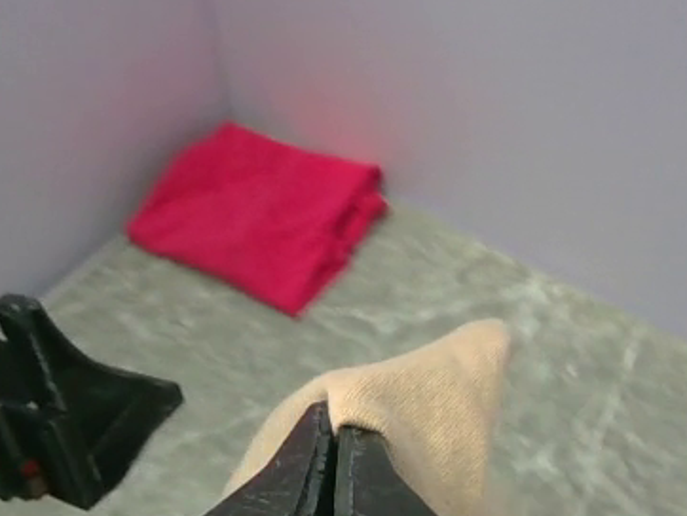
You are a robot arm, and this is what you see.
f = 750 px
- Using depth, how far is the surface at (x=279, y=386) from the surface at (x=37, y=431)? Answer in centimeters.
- roughly 42.1 cm
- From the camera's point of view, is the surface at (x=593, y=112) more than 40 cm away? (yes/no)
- yes
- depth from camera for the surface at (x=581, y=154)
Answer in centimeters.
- Roughly 67.3 cm.
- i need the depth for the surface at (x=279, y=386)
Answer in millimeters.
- The camera is 733 mm from the surface at (x=279, y=386).
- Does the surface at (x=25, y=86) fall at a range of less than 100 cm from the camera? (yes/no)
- yes
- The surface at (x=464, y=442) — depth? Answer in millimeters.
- Roughly 161 mm.
